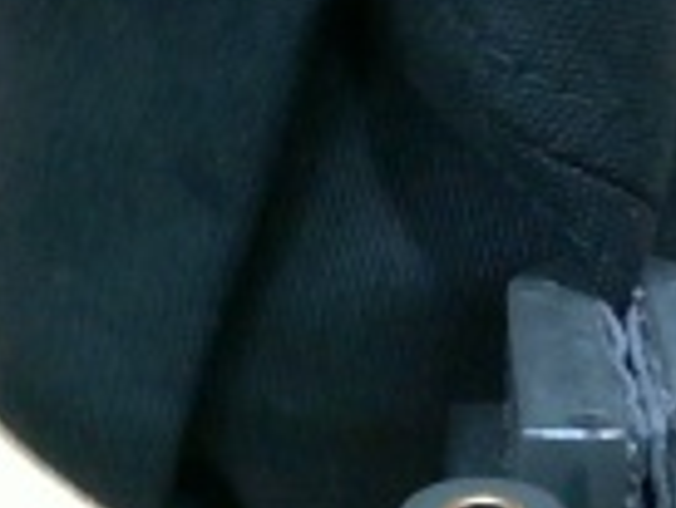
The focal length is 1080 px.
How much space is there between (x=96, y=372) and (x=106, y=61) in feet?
0.099

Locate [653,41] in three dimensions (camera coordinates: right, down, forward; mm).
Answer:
(27, -18, 90)

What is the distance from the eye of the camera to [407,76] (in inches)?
3.84

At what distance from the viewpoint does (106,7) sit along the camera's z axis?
9.9cm

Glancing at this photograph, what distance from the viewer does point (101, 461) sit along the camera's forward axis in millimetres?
114

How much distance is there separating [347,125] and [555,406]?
38 mm

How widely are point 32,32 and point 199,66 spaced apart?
1.7 cm

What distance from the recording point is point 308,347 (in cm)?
10.9

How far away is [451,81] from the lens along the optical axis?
9.4cm

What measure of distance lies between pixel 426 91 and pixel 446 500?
0.134 feet

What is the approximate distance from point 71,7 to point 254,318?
0.110ft

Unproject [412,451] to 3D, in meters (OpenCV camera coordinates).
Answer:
(0.008, 0.021, 0.115)

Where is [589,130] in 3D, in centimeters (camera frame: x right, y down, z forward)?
(2.2, -1.1, 9.2)

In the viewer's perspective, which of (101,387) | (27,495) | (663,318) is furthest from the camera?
(27,495)

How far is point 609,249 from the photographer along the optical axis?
95mm

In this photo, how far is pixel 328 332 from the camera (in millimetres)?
108

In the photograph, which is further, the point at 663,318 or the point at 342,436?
the point at 342,436

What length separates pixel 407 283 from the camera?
10.4cm

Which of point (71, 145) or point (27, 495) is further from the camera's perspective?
point (27, 495)

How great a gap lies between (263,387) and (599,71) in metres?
0.047

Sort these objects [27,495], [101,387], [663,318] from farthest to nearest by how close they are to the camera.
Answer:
1. [27,495]
2. [101,387]
3. [663,318]

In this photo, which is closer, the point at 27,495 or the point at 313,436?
the point at 313,436

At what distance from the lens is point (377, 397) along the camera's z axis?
110mm
